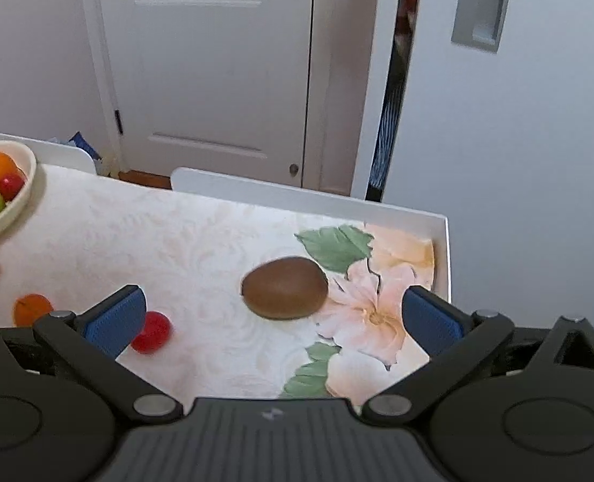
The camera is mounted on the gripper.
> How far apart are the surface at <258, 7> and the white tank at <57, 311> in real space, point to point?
I can't see the white tank here.
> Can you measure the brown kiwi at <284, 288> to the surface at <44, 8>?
1.259 meters
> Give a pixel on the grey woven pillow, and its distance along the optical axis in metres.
I can't see the grey woven pillow here.
